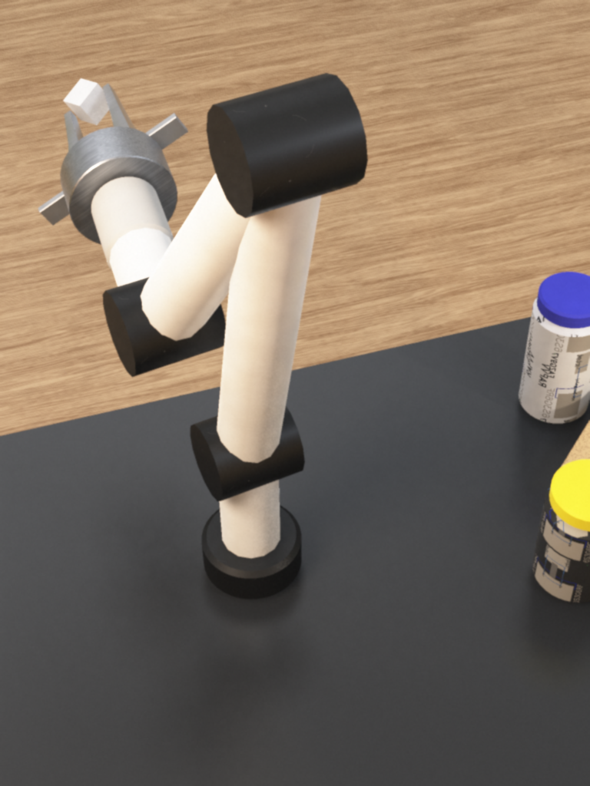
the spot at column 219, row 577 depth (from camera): 1.03 m
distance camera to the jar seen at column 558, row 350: 1.10 m
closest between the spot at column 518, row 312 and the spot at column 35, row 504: The spot at column 35, row 504
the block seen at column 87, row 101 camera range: 1.06 m
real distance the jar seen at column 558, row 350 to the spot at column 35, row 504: 0.44 m
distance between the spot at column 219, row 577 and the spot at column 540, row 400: 0.32 m
